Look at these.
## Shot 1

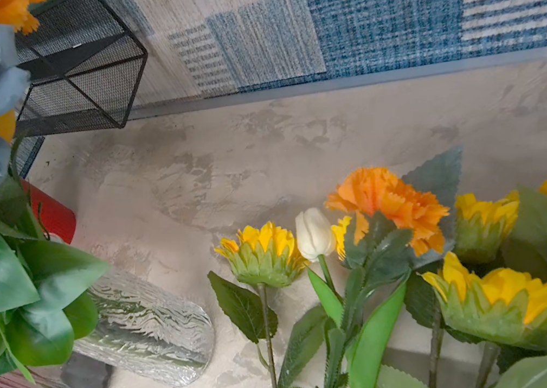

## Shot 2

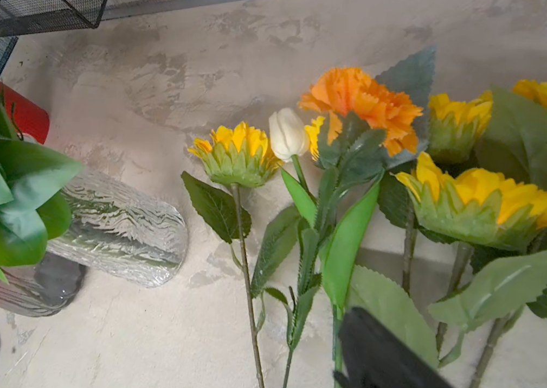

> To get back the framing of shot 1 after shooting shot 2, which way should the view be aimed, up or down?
up
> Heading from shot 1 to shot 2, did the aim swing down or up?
down
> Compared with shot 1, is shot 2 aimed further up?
no
